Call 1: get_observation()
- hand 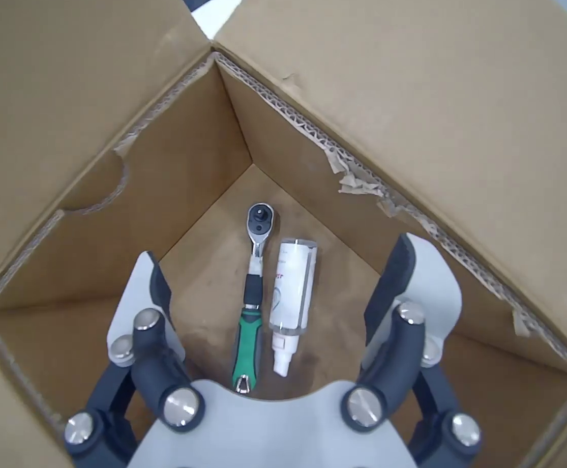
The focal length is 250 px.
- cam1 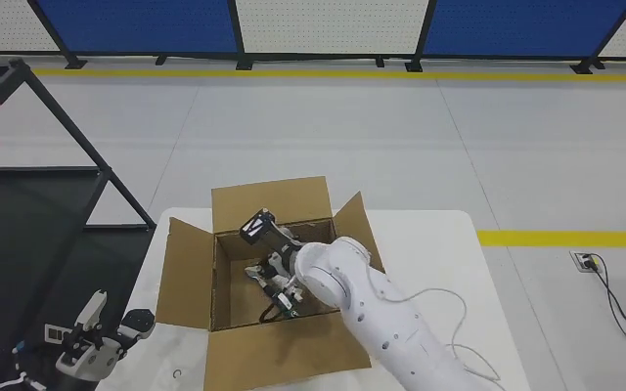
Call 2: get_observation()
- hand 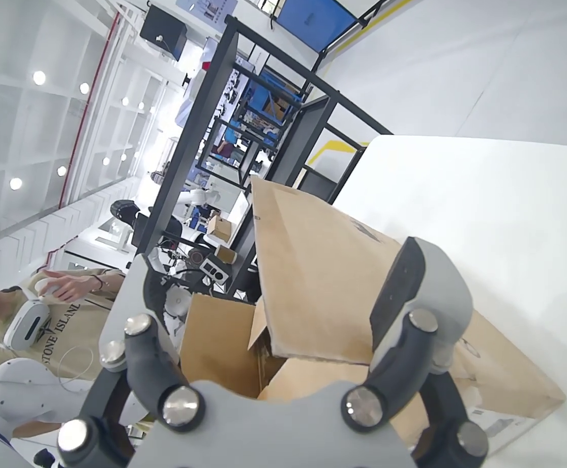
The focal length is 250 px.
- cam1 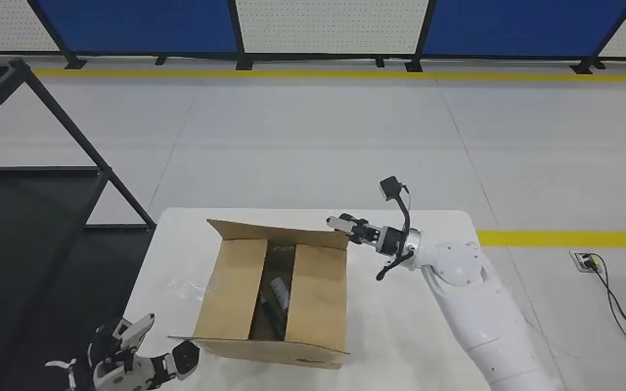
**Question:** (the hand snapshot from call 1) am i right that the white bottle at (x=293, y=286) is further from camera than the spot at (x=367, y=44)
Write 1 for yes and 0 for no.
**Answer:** 1

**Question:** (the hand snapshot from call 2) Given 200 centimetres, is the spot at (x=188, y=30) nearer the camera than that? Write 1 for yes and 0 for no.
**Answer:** 0

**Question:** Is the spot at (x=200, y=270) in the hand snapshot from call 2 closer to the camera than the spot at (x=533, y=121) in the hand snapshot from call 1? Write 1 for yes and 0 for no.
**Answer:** 0

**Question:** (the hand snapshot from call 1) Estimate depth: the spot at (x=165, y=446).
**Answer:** 5.4 centimetres

